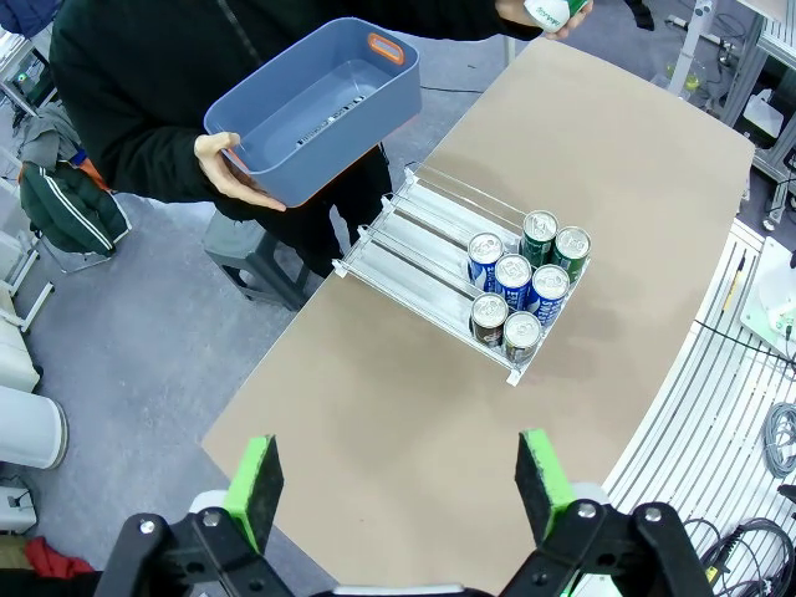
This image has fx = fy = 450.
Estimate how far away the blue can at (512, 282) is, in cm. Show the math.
Actual span: about 4.7 cm
Endpoints: (495, 282), (529, 282)
Span in pixels = 529 - 495 = 34 px
Distance = focal length * actual span / span in pixels = 450 * 4.7 / 34 = 62.2 cm
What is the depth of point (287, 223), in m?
1.008
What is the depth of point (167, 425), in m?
1.745
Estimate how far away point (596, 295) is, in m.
0.710
